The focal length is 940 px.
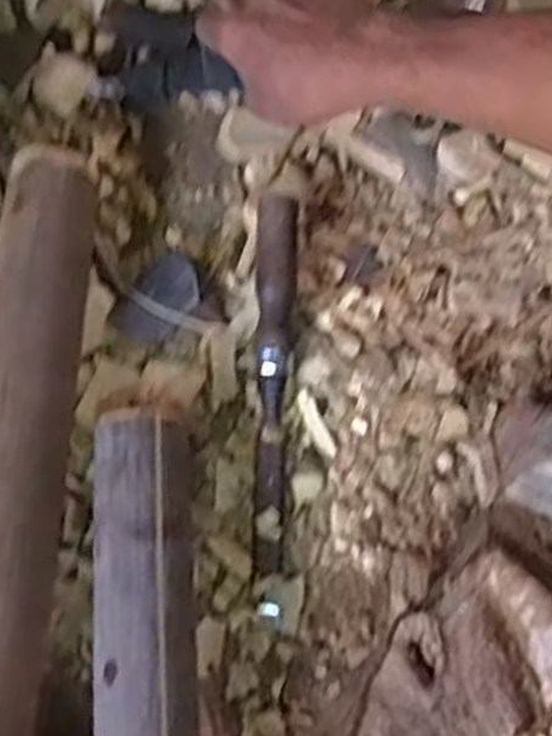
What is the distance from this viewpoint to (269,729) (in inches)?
19.52

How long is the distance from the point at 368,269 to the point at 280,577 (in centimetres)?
19.3

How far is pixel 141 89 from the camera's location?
612mm

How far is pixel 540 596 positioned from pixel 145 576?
0.621ft

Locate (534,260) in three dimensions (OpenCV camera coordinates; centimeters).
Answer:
(16.0, -6.7, 57.3)

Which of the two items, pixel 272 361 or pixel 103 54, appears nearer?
pixel 272 361

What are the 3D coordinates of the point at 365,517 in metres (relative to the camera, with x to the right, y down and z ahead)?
(0.050, 0.082, 0.531)

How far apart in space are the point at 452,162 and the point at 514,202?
47 mm

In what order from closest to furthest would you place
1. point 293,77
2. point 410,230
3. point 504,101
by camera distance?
point 504,101, point 293,77, point 410,230

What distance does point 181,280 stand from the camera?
1.843ft

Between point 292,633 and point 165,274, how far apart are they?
0.22m

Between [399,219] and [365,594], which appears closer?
[365,594]

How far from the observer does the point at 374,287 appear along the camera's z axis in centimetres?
56.2

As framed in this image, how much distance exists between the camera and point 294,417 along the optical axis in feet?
1.78

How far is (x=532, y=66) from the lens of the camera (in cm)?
40.3

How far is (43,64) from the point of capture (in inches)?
24.12

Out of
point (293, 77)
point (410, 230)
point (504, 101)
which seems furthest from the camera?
point (410, 230)

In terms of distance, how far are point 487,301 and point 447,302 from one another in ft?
0.09

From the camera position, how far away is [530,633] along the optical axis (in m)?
0.46

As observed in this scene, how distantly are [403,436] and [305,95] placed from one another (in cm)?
20.1

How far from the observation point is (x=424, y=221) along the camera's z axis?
0.59 metres

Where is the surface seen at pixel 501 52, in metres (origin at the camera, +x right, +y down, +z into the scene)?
(0.103, -0.145, 0.416)
